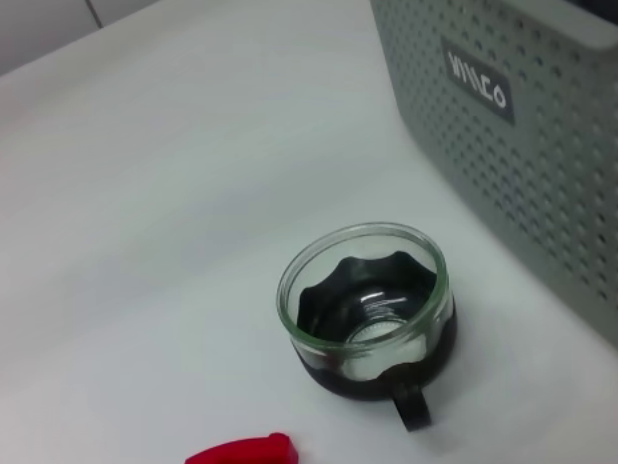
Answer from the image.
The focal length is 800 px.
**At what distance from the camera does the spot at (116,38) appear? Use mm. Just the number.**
733

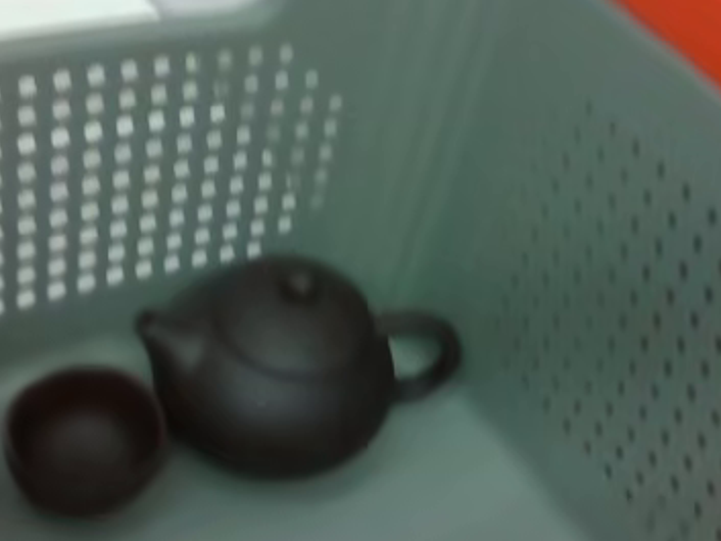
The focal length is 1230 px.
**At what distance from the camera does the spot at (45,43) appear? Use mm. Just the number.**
342

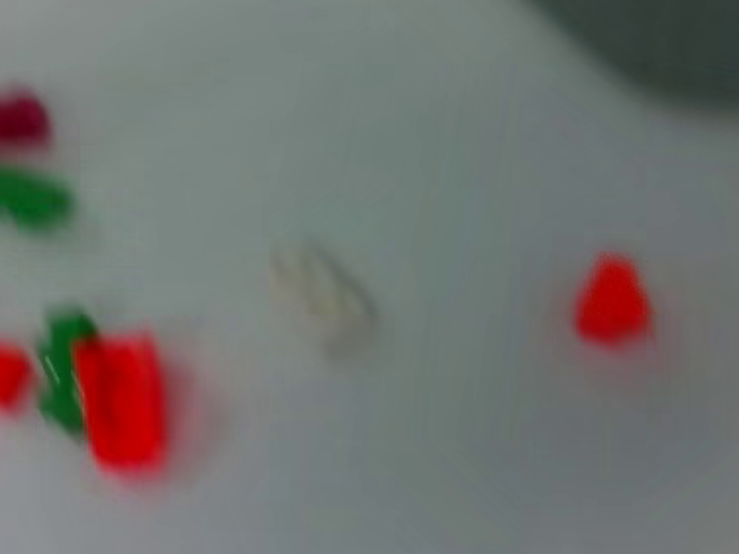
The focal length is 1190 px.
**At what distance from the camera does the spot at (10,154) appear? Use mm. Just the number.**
363

